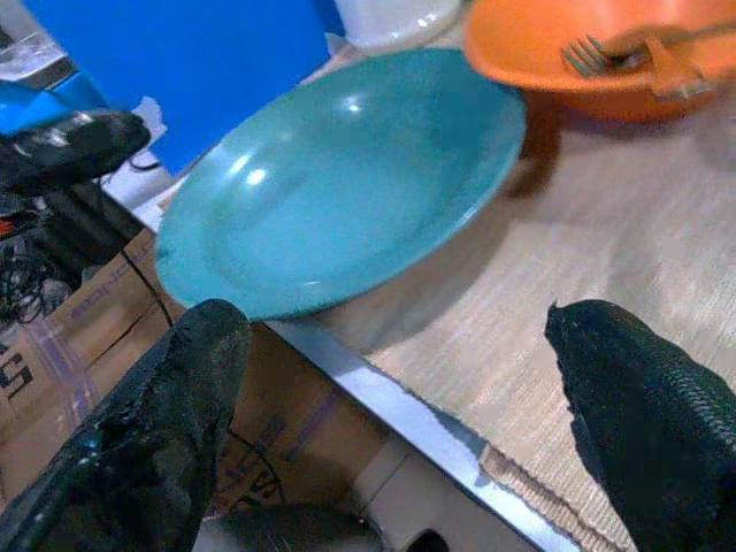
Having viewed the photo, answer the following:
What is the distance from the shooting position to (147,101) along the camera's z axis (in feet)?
1.226

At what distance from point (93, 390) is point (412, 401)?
0.579m

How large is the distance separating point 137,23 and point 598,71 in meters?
0.325

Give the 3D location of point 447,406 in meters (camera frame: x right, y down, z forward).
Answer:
(0.030, 0.050, 0.174)

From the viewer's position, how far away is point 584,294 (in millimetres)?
182

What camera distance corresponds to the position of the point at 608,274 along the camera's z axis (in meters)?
0.184

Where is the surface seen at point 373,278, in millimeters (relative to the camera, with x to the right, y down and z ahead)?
(2, 3, 196)

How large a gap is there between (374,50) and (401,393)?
0.305 meters

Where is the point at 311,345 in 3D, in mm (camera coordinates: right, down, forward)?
(-27, 35, 221)

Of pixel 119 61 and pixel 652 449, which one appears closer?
pixel 652 449

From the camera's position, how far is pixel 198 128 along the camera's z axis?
0.402 metres

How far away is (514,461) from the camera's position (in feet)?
0.502

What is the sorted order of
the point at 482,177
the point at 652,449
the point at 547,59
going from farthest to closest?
the point at 547,59, the point at 482,177, the point at 652,449

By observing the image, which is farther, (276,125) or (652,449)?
(276,125)

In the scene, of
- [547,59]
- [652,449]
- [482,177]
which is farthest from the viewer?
[547,59]

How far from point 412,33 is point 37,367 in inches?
27.41

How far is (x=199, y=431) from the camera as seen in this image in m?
0.073

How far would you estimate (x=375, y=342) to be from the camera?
0.680 ft

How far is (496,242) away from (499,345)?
55 mm

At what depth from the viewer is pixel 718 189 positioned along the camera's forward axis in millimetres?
190

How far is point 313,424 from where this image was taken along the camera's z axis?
70.3 centimetres

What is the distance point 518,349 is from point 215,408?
12.9cm

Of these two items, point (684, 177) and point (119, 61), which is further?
point (119, 61)
